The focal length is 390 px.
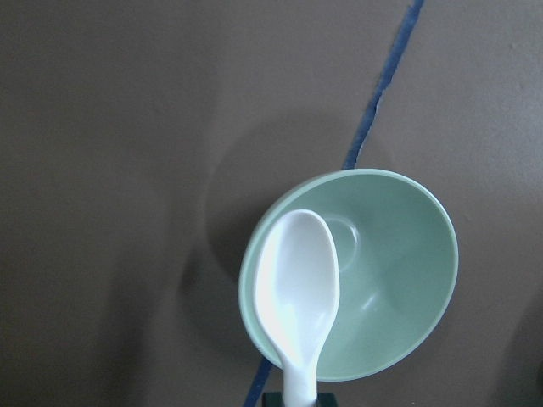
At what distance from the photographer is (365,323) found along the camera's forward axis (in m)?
0.241

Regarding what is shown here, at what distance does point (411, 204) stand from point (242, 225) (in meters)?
0.099

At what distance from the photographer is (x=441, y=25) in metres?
0.234

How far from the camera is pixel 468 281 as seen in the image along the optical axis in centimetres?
28.6

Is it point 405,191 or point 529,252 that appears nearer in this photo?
point 405,191

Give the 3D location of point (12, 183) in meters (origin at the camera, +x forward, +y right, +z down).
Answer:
(0.211, -0.139, -0.012)

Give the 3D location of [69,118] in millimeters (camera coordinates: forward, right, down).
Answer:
(208, -107, -46)

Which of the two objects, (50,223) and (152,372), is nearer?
(50,223)

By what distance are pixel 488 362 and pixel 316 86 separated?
25.4 cm

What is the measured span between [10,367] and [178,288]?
11.0cm

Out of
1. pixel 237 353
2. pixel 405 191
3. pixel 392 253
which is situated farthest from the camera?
pixel 237 353

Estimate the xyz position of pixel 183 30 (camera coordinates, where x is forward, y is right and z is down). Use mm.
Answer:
(208, -46, -92)

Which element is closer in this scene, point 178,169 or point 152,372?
point 178,169

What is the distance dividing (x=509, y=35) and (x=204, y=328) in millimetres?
266

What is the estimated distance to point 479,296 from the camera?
0.956ft

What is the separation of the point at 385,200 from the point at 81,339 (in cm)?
19.9

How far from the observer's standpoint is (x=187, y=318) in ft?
0.819

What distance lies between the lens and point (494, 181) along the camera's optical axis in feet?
0.881

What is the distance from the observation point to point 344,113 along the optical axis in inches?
9.29

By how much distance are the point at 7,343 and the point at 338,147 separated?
9.01 inches

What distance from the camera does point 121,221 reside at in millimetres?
227

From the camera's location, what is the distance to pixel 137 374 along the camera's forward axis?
25.3 cm

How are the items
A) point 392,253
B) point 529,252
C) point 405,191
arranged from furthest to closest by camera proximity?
point 529,252, point 392,253, point 405,191
